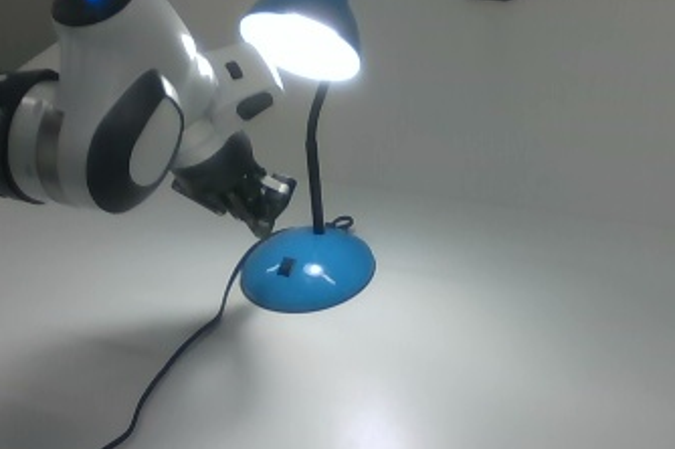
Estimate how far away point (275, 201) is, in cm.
110.5
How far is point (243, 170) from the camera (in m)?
1.079
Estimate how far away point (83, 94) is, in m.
0.897
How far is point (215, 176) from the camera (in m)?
1.062
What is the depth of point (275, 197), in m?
1.108
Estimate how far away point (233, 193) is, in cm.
110.7
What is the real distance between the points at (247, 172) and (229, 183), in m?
0.020
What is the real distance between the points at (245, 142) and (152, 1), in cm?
19.1
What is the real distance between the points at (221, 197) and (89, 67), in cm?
26.2
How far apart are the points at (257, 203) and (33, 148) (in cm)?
29.8
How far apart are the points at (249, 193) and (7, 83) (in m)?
0.254
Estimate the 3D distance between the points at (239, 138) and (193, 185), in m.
0.058
